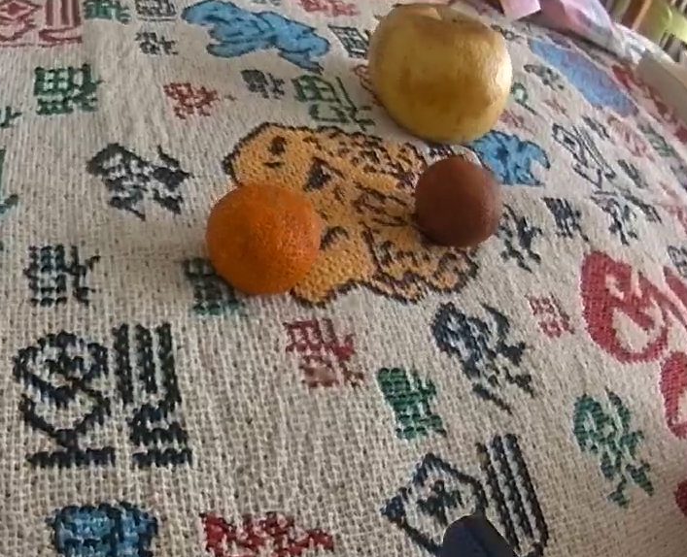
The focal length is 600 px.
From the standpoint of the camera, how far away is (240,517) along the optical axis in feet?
0.413

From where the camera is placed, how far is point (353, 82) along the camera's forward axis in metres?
0.277

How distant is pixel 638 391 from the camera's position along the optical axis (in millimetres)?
203

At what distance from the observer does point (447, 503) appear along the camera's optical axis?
0.147m

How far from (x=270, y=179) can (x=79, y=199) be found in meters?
0.067

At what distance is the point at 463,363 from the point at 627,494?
7.1cm

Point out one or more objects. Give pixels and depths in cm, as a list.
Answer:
- brown round fruit (456,200): 20.3 cm
- yellow pear-like fruit (441,71): 23.4 cm

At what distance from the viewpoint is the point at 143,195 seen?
18.2 cm

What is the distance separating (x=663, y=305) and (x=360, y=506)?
189mm

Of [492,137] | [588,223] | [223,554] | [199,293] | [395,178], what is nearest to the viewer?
[223,554]

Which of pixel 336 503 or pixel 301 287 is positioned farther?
pixel 301 287

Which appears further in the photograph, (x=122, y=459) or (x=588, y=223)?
(x=588, y=223)

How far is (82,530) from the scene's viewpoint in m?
0.110

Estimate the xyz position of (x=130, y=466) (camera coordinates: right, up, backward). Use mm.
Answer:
(-47, -42, -124)

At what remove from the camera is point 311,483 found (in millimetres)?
137

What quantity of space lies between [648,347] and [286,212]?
0.526 feet

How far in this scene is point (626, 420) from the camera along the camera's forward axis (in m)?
0.191

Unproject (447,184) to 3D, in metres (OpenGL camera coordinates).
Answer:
(0.037, 0.032, -0.204)
